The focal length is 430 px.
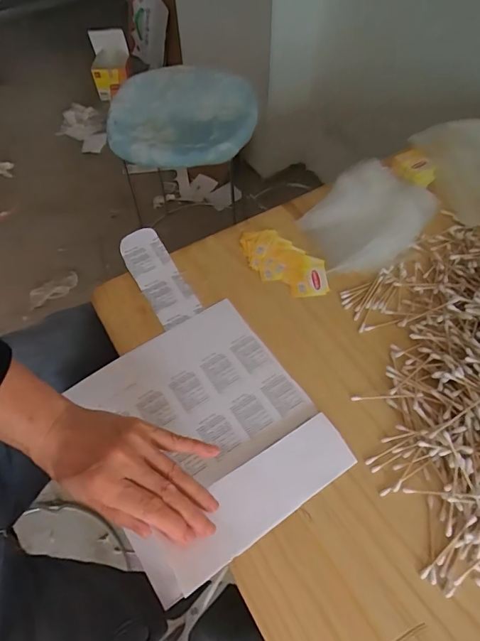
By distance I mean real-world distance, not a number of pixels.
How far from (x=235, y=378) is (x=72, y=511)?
586 millimetres

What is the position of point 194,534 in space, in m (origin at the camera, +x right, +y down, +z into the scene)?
(-0.035, 0.165, 0.333)

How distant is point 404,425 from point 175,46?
1.542m

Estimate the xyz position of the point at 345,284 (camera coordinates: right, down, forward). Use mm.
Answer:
(127, -43, 524)

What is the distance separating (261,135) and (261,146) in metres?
0.034

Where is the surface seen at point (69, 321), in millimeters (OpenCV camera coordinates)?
(-211, 1, 536)

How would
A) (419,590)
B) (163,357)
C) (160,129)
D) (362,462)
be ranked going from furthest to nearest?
(160,129), (163,357), (362,462), (419,590)

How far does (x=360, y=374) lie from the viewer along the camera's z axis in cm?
46.6

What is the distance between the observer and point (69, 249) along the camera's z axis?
115.8cm

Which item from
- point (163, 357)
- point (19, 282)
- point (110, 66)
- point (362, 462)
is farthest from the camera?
point (110, 66)

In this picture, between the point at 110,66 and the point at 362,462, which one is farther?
the point at 110,66

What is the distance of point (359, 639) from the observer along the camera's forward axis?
350 mm

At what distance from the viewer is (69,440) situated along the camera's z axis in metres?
0.334

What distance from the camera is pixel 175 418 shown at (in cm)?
44.5

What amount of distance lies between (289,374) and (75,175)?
1.130 m

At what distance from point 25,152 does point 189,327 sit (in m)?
1.182

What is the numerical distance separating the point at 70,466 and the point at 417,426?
1.052ft

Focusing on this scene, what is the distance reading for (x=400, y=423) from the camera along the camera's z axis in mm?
434

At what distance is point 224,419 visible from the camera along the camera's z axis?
0.447 metres

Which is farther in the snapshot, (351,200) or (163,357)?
(351,200)

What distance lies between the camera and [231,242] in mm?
556

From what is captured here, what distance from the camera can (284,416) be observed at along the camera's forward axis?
1.461 ft

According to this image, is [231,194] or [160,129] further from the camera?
[231,194]
